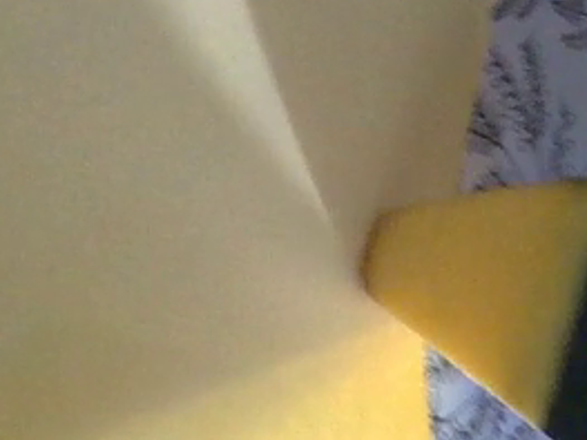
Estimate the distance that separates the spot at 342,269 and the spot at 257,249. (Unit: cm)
1.9 cm

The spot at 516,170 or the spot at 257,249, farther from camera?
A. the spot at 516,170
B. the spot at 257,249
A

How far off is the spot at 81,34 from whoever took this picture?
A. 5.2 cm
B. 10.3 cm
B

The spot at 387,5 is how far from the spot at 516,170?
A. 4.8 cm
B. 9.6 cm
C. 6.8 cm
A

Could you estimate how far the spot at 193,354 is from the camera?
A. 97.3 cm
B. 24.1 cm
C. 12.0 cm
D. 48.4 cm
C

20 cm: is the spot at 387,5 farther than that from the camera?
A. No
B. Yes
A

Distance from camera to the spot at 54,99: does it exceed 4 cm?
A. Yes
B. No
A

